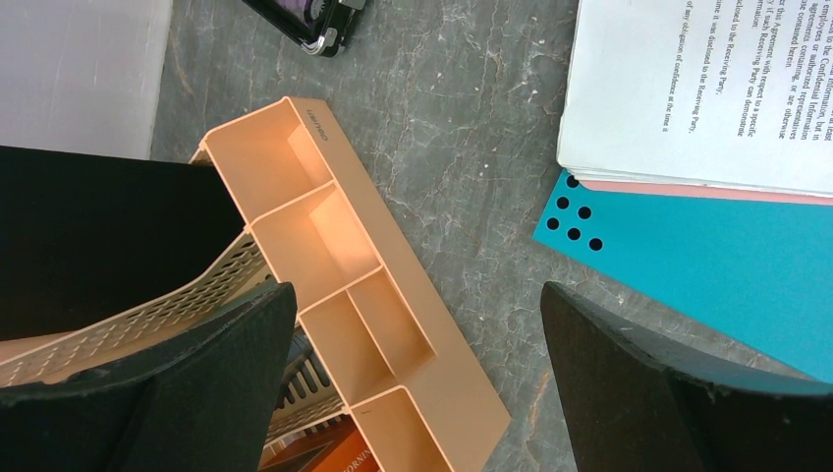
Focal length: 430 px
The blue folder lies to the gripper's right.
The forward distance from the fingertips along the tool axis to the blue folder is 5.9 cm.
